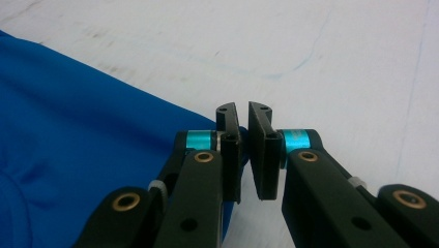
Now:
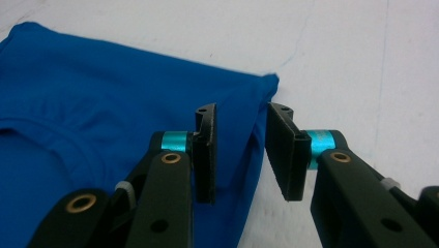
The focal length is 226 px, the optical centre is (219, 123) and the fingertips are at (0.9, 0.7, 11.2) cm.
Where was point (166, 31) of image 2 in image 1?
[172, 24]
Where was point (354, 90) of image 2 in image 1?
[378, 102]
